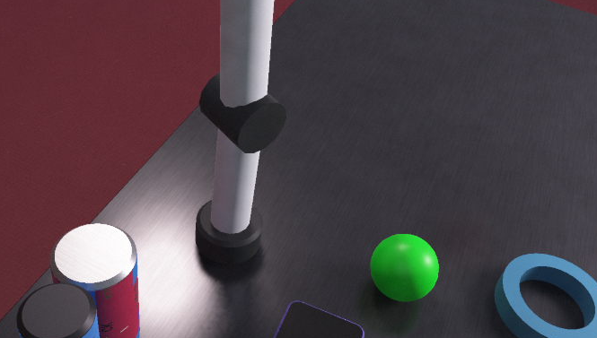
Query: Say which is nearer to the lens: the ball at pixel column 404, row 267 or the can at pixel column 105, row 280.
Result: The closer one is the can.
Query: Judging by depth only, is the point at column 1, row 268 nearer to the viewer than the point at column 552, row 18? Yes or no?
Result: No.
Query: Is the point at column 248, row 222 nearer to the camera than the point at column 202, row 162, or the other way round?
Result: I'd say the point at column 248, row 222.
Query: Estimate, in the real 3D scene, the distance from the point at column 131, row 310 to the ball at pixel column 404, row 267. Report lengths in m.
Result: 0.254 m
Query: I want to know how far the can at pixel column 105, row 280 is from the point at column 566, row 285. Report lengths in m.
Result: They're about 0.482 m apart.
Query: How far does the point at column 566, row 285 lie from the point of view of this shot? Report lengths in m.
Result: About 0.697 m from the camera.
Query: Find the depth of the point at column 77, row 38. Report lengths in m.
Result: It's about 1.977 m away.
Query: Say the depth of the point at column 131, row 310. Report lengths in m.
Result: The point at column 131, row 310 sits about 0.528 m away.
